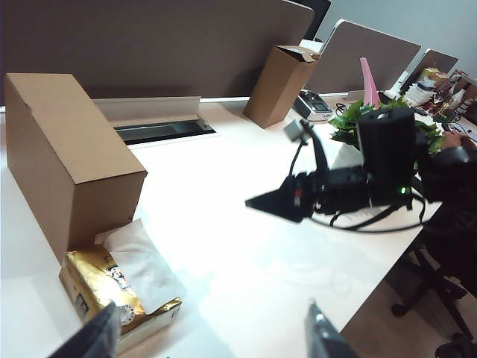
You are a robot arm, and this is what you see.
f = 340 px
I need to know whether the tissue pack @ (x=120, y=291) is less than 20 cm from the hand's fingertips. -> no
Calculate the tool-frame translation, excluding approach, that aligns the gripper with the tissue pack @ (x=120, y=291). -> left: 14.7 cm, down: 24.6 cm
